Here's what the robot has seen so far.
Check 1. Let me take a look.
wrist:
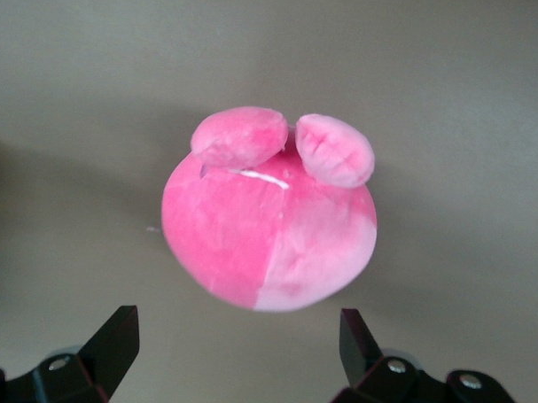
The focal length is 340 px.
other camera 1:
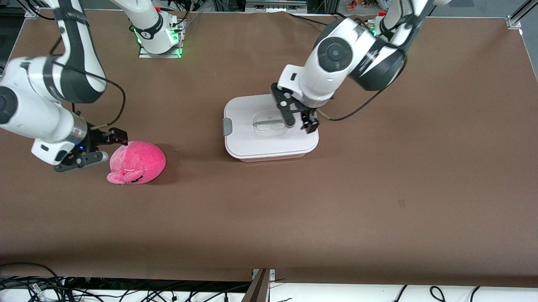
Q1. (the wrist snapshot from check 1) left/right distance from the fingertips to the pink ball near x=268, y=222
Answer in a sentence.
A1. For the fingers to line up with the pink ball near x=268, y=222, the hand should shift 1.3 centimeters right.

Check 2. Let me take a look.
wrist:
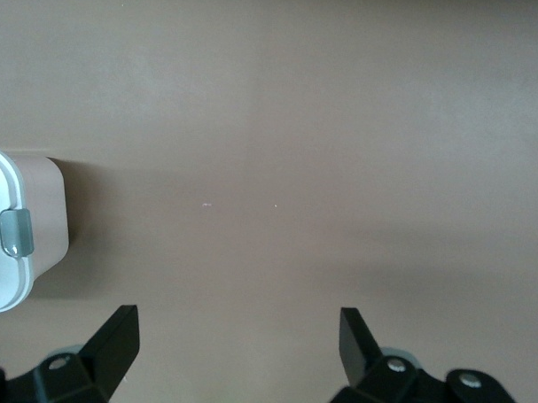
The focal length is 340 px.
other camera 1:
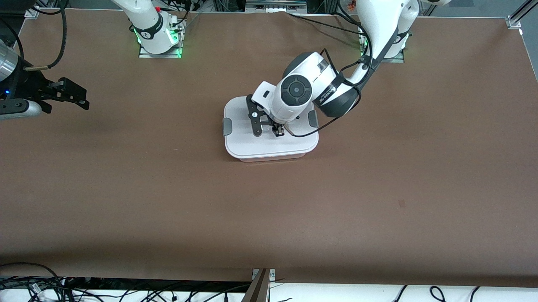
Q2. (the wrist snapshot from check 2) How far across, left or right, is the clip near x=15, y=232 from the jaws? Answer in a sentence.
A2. The left/right gap between the gripper fingers and the clip near x=15, y=232 measures 31.2 centimeters left.

